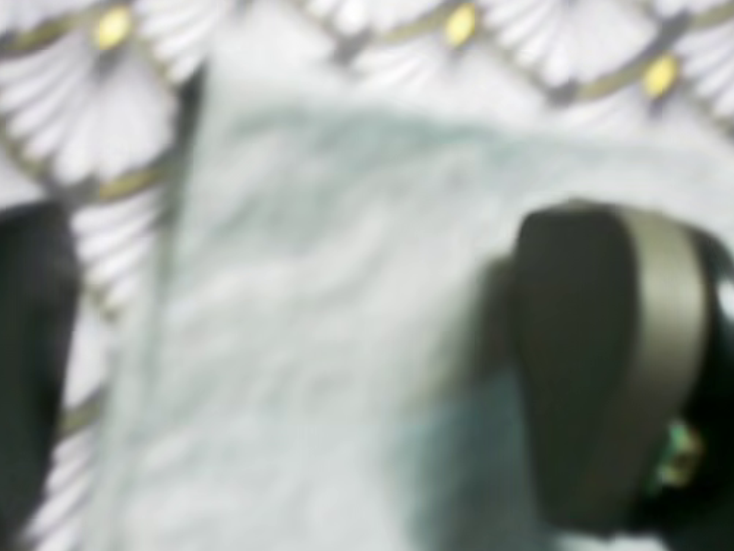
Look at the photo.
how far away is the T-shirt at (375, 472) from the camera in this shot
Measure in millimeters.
124 mm
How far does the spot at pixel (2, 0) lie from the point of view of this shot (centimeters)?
13.2 cm
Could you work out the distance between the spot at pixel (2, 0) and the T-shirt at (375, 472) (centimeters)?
10.0 cm
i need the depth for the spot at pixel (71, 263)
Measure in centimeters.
11.5 cm
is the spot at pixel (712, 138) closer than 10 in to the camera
yes
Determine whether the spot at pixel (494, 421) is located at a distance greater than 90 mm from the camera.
yes
